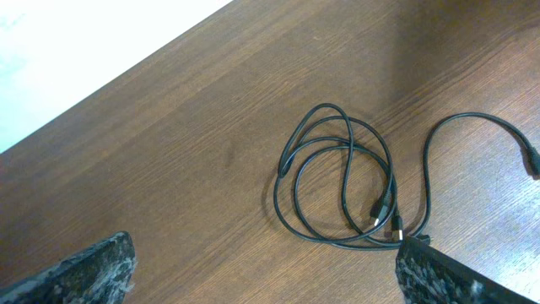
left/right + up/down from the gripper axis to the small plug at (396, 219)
Right 17.7 cm, down 18.0 cm
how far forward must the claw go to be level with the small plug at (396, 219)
23.1 cm
